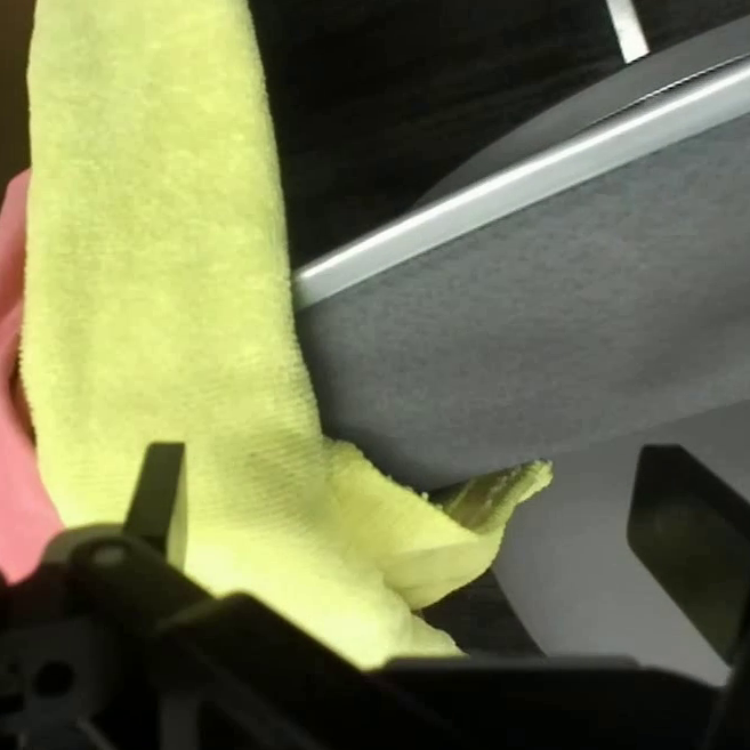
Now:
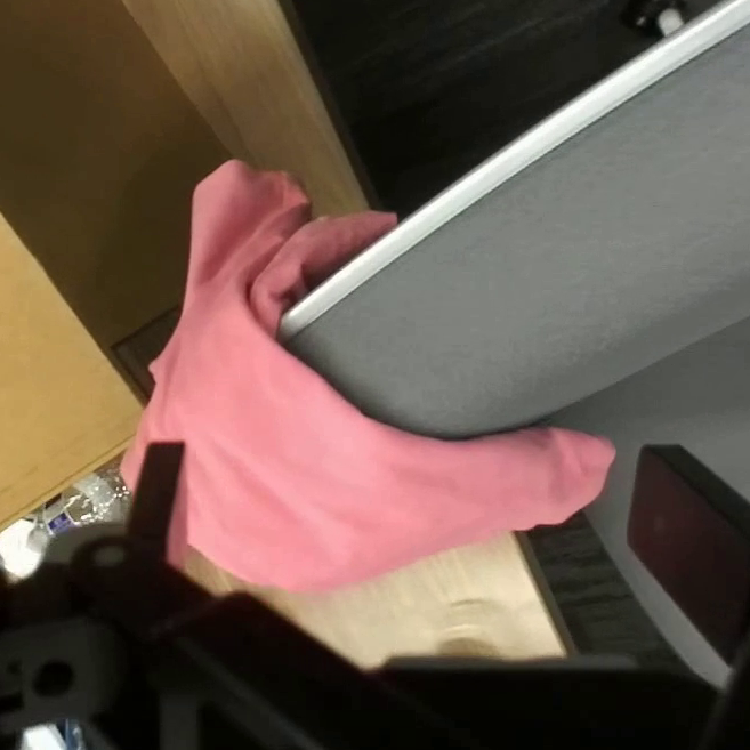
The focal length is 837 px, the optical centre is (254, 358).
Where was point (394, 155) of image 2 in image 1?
[314, 86]
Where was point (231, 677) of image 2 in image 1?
on the gripper
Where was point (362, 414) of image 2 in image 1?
hidden
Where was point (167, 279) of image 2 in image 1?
out of view
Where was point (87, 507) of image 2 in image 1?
out of view
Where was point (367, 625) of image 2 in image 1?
hidden
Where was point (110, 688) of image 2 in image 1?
on the gripper
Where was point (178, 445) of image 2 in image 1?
on the gripper
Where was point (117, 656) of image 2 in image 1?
on the gripper
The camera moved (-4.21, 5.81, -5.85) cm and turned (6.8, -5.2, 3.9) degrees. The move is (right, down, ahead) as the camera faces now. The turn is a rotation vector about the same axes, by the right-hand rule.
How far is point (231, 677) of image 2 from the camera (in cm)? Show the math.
In image 1: it moves with the camera, so can't triangulate
Depth ≈ 8.5 cm
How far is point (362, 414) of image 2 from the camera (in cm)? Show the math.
In image 1: hidden, so can't triangulate
Depth ≈ 28.1 cm
